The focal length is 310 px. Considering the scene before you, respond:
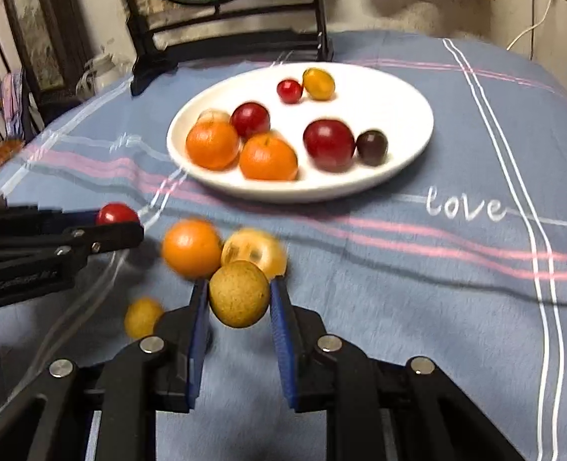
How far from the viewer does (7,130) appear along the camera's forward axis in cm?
128.9

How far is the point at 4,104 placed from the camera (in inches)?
47.95

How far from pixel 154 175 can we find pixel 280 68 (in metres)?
0.213

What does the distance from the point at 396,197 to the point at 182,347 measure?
0.192 metres

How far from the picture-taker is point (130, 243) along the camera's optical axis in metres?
0.173

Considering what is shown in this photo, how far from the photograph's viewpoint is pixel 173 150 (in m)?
0.244

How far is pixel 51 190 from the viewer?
0.295 m

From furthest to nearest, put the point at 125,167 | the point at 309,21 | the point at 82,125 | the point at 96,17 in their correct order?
the point at 96,17 > the point at 309,21 > the point at 82,125 > the point at 125,167

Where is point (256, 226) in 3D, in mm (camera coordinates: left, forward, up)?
(19, 218, 2)

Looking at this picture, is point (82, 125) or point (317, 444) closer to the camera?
point (317, 444)

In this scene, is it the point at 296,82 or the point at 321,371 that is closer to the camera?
the point at 321,371

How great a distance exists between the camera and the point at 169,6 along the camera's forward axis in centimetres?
91.8

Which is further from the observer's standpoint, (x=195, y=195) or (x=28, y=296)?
(x=195, y=195)

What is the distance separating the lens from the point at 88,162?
32.2cm

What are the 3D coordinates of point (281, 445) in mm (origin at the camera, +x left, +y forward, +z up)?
(-3, 123, -104)

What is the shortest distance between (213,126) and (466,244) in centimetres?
21.4

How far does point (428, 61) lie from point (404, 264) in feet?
1.205

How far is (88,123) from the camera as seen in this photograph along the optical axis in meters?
0.406

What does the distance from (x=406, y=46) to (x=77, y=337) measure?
59.3 cm

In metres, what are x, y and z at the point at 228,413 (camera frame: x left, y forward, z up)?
(0.025, 0.136, -0.094)

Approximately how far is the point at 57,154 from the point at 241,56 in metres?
0.364

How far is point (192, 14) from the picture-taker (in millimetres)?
1013

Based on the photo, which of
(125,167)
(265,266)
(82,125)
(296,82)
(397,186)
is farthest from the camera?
(82,125)
